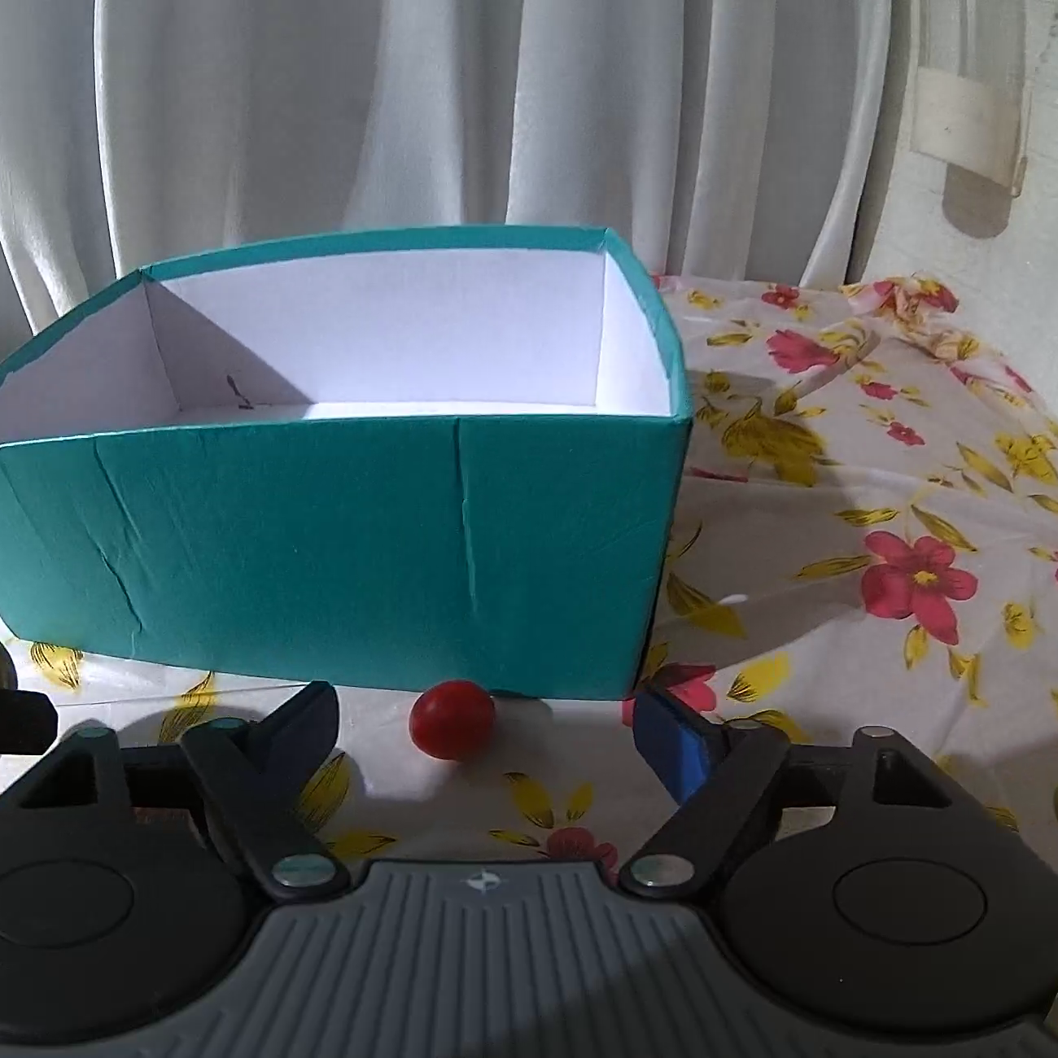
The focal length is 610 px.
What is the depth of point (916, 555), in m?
0.25
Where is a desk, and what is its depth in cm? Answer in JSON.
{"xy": [881, 652], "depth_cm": 20.7}
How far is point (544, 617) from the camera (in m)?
0.17
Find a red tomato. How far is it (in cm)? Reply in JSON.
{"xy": [452, 719], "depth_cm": 18.0}
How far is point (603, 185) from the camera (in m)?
0.45
